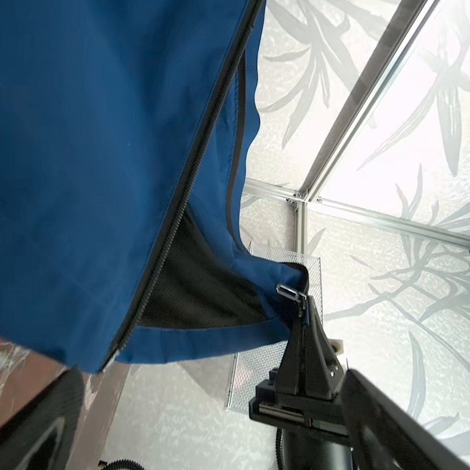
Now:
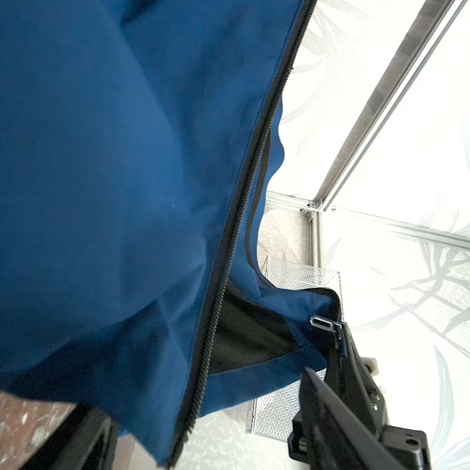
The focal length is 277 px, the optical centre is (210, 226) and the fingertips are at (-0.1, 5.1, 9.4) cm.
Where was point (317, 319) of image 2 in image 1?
[283, 288]
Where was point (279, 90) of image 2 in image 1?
[240, 46]
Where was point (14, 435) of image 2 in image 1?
out of view
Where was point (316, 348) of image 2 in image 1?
[282, 319]
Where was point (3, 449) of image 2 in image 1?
out of view
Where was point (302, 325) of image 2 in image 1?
[271, 295]
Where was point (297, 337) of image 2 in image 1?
[266, 309]
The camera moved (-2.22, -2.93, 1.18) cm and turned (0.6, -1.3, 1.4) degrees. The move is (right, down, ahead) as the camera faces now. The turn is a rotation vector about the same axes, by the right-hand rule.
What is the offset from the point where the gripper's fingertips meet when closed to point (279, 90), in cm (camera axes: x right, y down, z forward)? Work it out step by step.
Same point in image 1: (240, 46)
Lens distortion: small, but non-square pixels can throw off triangulation
Estimated depth ≈ 13.8 cm
Right of the camera ≈ 3.4 cm
Down from the camera ≈ -6.4 cm
From the fingertips = (right, down, depth) - fingertips = (3.4, -6.4, 13.8) - (-0.1, 5.1, 9.4) = (3.5, -11.5, 4.4) cm
Between the fingers? no
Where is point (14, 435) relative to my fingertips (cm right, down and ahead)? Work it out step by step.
Same point in image 1: out of view, so can't triangulate
Estimated depth ≈ 12.7 cm
Right of the camera ≈ -9.0 cm
Down from the camera ≈ 9.0 cm
From the fingertips = (right, down, depth) - fingertips = (-9.0, 9.0, 12.7) - (-0.1, 5.1, 9.4) = (-8.9, 3.9, 3.3) cm
Between the fingers? no
